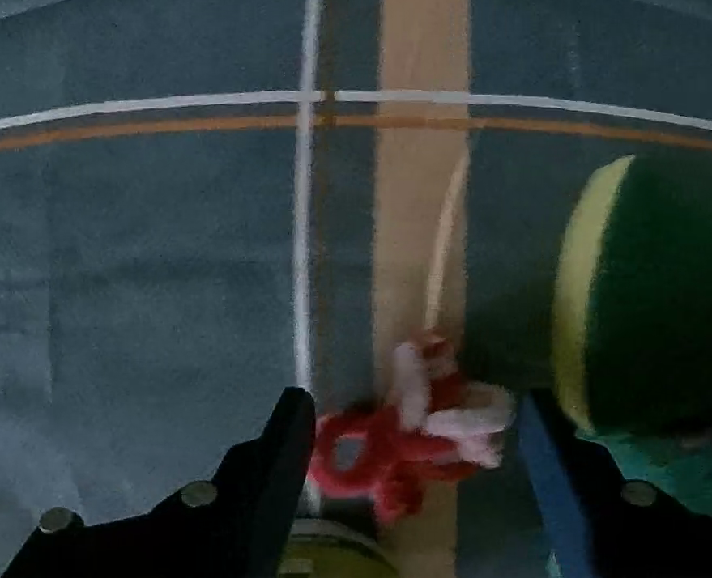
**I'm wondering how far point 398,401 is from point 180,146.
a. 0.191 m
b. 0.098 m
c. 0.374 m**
b

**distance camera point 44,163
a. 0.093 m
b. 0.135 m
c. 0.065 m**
b

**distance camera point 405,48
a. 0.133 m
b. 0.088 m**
a

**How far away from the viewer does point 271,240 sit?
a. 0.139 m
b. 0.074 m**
a

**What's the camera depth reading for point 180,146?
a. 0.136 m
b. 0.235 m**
a

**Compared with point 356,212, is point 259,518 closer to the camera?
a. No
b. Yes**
b

